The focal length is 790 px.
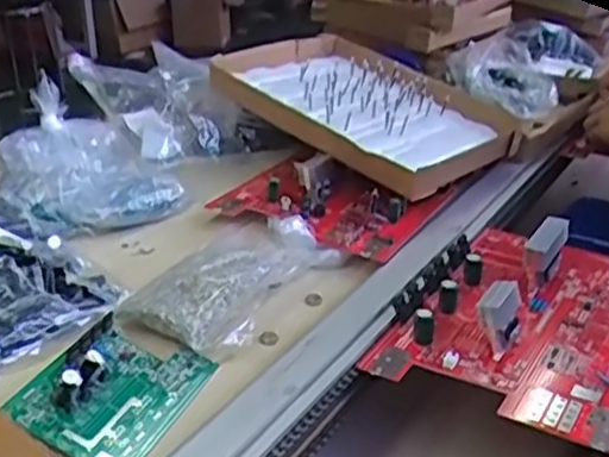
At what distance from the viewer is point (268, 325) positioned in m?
0.665

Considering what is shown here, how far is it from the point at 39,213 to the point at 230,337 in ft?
0.889

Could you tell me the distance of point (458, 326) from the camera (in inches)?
26.55

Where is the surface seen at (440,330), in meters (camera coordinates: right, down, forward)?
(0.116, 0.087, 0.672)

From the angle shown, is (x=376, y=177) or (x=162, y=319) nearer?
(x=162, y=319)

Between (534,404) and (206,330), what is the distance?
25.2 cm

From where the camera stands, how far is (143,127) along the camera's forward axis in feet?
3.191

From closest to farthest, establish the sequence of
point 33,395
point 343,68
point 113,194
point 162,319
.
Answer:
point 33,395 → point 162,319 → point 113,194 → point 343,68

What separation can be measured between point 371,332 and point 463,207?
27.1 cm

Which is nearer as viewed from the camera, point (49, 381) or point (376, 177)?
point (49, 381)

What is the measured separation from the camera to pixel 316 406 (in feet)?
1.873

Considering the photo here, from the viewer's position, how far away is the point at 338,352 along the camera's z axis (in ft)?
1.995

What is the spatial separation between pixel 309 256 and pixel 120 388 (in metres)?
0.240

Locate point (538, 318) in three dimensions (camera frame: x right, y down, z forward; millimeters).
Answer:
(199, 76, 669)

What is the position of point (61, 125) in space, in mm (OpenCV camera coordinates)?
(-260, -110, 849)

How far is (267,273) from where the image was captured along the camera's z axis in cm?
69.4

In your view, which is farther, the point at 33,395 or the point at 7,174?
the point at 7,174

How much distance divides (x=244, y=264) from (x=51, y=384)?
0.674ft

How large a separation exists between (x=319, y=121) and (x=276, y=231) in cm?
17.5

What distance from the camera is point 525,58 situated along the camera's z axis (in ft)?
3.995

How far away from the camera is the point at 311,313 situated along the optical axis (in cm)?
70.2

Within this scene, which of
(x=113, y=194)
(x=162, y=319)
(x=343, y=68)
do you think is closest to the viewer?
(x=162, y=319)

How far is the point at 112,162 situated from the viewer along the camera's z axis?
0.860 m
